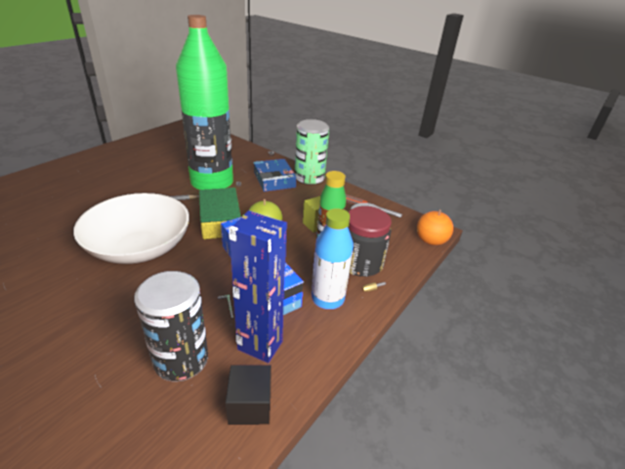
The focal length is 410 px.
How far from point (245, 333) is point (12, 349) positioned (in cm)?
29.1

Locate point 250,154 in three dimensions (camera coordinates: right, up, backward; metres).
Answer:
(-0.148, 0.190, -0.973)

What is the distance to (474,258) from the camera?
1.762m

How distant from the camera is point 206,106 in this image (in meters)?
0.729

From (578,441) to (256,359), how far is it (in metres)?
1.104

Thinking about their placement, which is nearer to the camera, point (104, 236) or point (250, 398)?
point (250, 398)

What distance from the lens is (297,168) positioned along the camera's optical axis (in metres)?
0.868

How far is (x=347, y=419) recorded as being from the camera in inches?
44.98

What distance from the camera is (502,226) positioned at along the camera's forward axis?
197.8cm

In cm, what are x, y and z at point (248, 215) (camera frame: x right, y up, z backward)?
(-6.7, 2.0, -42.9)

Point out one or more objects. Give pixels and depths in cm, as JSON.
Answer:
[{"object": "bottle", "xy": [204, 108], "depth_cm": 73.0}, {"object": "bowl", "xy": [132, 228], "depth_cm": 70.8}, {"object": "block", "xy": [249, 395], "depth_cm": 42.8}, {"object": "can", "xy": [173, 324], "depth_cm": 42.4}]

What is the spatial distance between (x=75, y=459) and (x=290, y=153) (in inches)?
85.36

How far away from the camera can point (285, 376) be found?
1.641 ft

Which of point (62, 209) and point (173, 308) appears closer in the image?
point (173, 308)

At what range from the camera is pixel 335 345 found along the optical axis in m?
0.543

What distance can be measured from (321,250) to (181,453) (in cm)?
27.8

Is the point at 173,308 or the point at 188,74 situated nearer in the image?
the point at 173,308

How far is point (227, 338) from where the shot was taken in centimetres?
54.0
